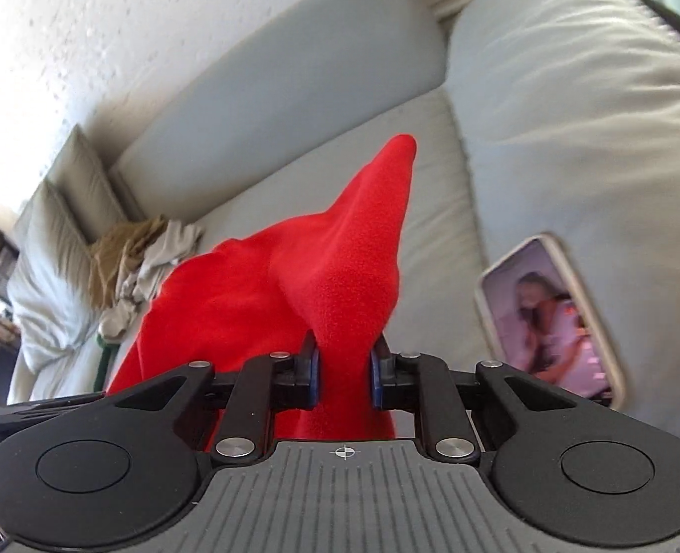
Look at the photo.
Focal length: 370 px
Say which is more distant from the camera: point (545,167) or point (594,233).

point (545,167)

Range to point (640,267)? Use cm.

19.1 centimetres

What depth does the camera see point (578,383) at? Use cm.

21.1 centimetres

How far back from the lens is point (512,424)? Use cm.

6.6 centimetres

